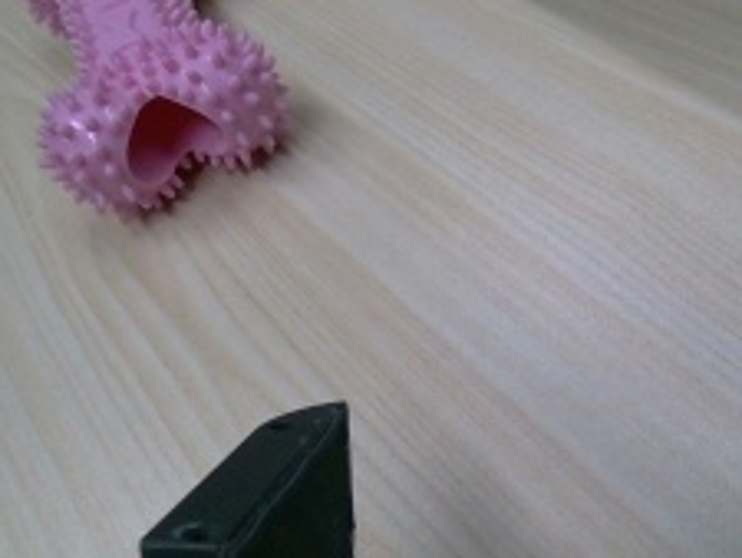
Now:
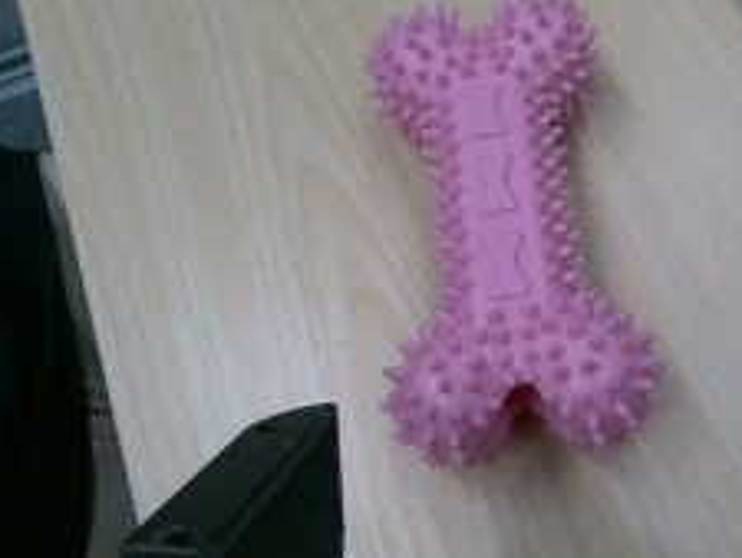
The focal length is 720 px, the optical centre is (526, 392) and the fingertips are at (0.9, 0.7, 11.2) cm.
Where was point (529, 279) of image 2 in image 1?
[142, 30]
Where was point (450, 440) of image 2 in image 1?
[110, 173]
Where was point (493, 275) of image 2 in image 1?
[113, 39]
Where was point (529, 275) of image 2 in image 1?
[141, 28]
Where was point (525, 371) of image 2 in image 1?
[150, 83]
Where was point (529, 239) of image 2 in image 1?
[141, 11]
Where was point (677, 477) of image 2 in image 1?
[341, 170]
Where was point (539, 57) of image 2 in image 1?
out of view
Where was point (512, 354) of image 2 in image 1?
[134, 76]
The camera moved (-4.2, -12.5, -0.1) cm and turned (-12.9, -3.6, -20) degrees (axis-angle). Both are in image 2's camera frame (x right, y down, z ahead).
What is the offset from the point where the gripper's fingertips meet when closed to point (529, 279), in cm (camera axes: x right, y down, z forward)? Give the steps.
In image 1: (142, 30)
Lens distortion: small
Without the rotation = (142, 30) rotated by (12.9, 3.6, 20) degrees = (333, -314)
Disparity in y = -314 - 279 = -593 px
Pixels from centre = -314 - 392 = -706 px
Depth = (focal length * move down - pixels from centre * move ahead) / disparity = (720 * (-12.5) - (-706) * (-0.1)) / (-593) = (-9000 - 70.6) / (-593) = -9070.6 / (-593) = 15.3 cm
Right of the camera = (x - centre x) * depth / focal length = (529 - 526) * 15.3 / 720 = 0.1 cm
Down from the camera = (y - centre y) * depth / focal length = (279 - 392) * 15.3 / 720 = -2.4 cm
Offset = (right, down, depth) - fingertips = (0.1, -2.4, 15.3) - (0.9, 0.7, 11.2) = (-0.8, -3.1, 4.1) cm
Would closing now pinch that exact spot? no
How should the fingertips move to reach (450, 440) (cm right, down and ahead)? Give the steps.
In image 1: (110, 173)
Lens distortion: small
Without the rotation = (110, 173) rotated by (12.9, 3.6, 20) degrees = (258, -147)
Disparity in y = -147 - 440 = -587 px
Pixels from centre = -147 - 392 = -539 px
Depth = (focal length * move down - pixels from centre * move ahead) / disparity = (720 * (-12.5) - (-539) * (-0.1)) / (-587) = (-9000 - 53.9) / (-587) = -9053.9 / (-587) = 15.4 cm
Right of the camera = (x - centre x) * depth / focal length = (450 - 526) * 15.4 / 720 = -1.6 cm
Down from the camera = (y - centre y) * depth / focal length = (440 - 392) * 15.4 / 720 = 1.0 cm
Offset = (right, down, depth) - fingertips = (-1.6, 1.0, 15.4) - (0.9, 0.7, 11.2) = (-2.5, 0.3, 4.2) cm
Would closing now pinch that exact spot? no
